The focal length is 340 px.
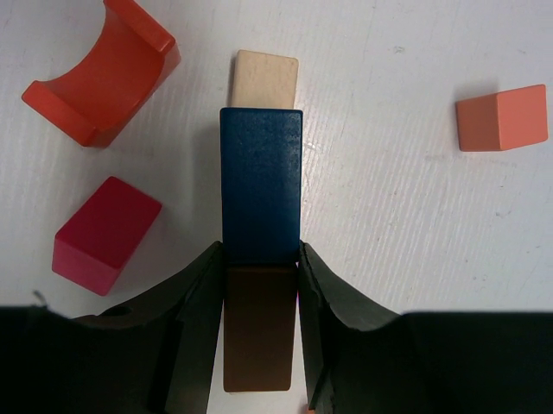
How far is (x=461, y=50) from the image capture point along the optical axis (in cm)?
19.2

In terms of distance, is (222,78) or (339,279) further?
(222,78)

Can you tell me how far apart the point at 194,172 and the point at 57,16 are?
0.093 meters

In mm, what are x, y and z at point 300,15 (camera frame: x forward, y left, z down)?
(173, -12, -102)

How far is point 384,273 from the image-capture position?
0.205 m

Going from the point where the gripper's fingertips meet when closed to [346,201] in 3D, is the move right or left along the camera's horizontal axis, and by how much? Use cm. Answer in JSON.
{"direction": "right", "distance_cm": 4.6}

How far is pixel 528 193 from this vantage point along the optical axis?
215 mm

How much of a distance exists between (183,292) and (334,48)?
15.2 cm

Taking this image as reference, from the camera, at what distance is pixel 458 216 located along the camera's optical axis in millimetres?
208

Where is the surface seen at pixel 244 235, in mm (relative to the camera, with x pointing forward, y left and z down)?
(131, 13, 9)

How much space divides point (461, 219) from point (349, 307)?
0.538ft

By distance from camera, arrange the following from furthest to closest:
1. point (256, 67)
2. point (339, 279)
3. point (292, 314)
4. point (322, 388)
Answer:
point (256, 67)
point (292, 314)
point (339, 279)
point (322, 388)

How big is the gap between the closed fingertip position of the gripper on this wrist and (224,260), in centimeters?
2.2

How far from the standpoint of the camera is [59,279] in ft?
0.565

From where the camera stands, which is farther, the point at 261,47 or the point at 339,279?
the point at 261,47

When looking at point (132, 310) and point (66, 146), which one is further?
point (66, 146)

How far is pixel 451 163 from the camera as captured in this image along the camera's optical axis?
0.202 meters

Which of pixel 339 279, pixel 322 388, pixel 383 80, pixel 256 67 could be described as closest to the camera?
pixel 322 388

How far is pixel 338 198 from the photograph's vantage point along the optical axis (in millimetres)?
193

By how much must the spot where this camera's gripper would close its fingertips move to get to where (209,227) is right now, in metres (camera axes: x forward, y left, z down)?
(0.032, 0.030, -0.008)

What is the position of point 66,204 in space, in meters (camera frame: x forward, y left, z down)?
(0.167, 0.105, -0.004)

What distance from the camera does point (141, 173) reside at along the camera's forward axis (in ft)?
0.562

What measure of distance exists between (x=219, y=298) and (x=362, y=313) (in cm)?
6.7

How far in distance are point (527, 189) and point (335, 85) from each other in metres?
0.143

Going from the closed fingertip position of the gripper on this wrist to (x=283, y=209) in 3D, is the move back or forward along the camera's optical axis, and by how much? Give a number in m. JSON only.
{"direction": "back", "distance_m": 0.019}

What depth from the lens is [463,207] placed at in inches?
8.19

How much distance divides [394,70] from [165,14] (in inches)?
4.84
